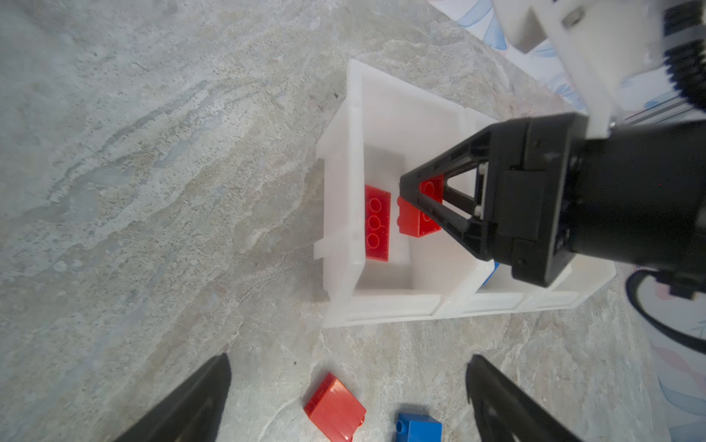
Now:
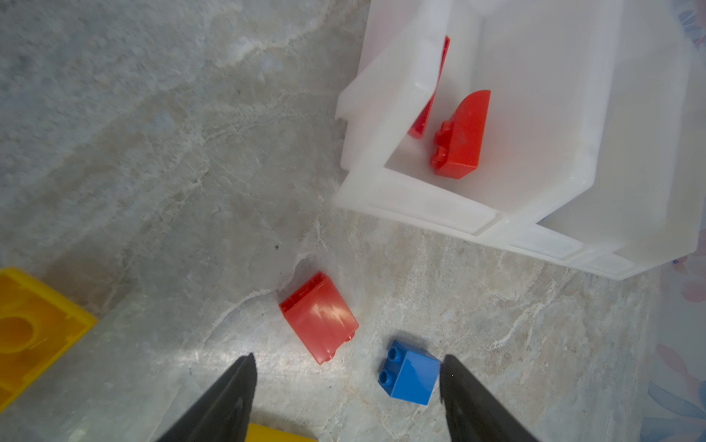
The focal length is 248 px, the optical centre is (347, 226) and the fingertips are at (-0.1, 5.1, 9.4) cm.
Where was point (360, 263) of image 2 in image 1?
[358, 356]
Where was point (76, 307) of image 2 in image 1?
out of view
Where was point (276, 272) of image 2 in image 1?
[297, 382]
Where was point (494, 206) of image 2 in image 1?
[438, 292]
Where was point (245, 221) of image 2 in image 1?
[270, 351]
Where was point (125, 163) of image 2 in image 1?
[191, 336]
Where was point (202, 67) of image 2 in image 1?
[232, 257]
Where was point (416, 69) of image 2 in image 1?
[351, 255]
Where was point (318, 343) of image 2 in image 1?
[337, 433]
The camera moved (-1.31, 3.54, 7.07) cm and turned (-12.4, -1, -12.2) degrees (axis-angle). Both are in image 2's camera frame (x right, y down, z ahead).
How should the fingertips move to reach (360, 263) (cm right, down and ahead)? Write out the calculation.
In image 1: (358, 356)
Lens distortion: small, but non-square pixels can throw off triangulation
Depth ≈ 17.0 cm
Right of the camera = (x - centre x) * depth / focal length = (360 - 347) * 17.0 / 248 = 0.9 cm
Down from the camera = (y - centre y) * depth / focal length = (263 - 226) * 17.0 / 248 = 2.5 cm
From the fingertips = (right, down, depth) - fingertips = (0.9, 2.5, 17.0) - (-0.1, 5.1, 9.4) = (1.0, -2.6, 7.6) cm
Would closing now pinch that exact spot? no
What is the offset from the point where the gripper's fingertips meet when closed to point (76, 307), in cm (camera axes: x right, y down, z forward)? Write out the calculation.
In image 1: out of view, so can't triangulate
Depth ≈ 9.6 cm
Right of the camera ≈ -10.5 cm
Down from the camera ≈ 2.9 cm
From the fingertips = (right, down, depth) - fingertips = (-10.5, 2.9, 9.6) - (-0.1, 5.1, 9.4) = (-10.4, -2.2, 0.2) cm
Would closing now pinch that exact spot? no
